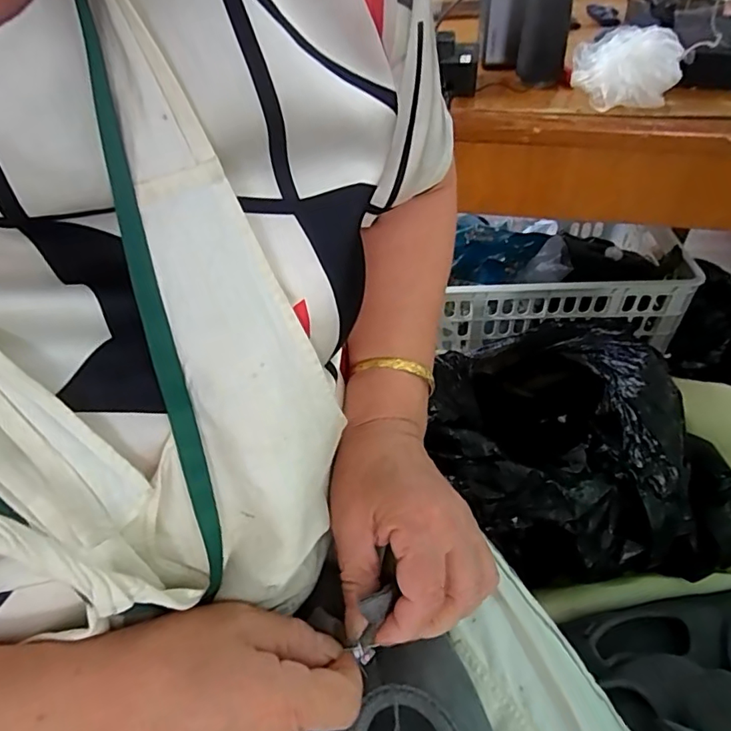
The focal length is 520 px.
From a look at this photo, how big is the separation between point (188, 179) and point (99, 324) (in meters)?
0.056

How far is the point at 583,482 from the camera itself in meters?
0.558

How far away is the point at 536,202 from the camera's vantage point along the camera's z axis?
0.593 meters

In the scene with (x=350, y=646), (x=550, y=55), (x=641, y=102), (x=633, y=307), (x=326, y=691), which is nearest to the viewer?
(x=326, y=691)

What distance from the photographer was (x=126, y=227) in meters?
0.164

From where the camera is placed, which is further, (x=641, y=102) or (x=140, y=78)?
(x=641, y=102)

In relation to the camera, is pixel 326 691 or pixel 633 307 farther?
pixel 633 307

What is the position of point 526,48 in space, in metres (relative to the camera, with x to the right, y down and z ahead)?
(0.170, -0.333, 0.560)

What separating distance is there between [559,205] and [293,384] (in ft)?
1.597

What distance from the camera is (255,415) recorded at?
203mm

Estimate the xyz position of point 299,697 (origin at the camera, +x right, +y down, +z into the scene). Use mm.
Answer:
(-29, 146, 224)

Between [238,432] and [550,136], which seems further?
[550,136]

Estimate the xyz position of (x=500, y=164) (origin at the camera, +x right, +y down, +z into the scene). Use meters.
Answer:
(0.147, -0.219, 0.575)

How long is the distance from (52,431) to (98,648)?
0.385ft

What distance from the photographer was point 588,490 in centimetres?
55.5

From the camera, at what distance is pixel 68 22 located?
142 millimetres

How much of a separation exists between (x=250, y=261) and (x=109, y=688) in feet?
0.605

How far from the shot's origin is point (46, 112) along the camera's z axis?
0.142m

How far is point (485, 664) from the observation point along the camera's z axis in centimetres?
30.4

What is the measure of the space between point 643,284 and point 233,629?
2.662 feet

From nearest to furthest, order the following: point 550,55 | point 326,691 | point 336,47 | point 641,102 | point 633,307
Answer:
point 336,47
point 326,691
point 641,102
point 550,55
point 633,307

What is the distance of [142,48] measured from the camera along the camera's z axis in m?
0.146

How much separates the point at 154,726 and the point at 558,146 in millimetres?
568
